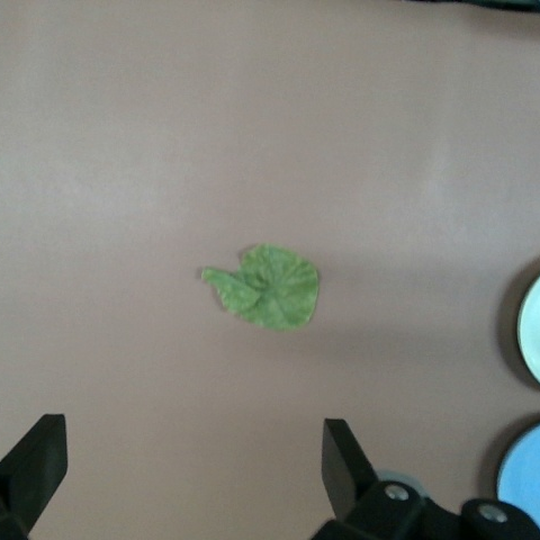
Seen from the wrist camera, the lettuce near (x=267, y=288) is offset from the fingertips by 7 cm right.
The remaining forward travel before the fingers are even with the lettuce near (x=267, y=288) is 39 cm.
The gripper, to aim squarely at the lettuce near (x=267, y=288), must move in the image up.
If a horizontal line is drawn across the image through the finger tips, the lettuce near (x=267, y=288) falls above it.
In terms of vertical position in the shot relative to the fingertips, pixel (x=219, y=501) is further down.
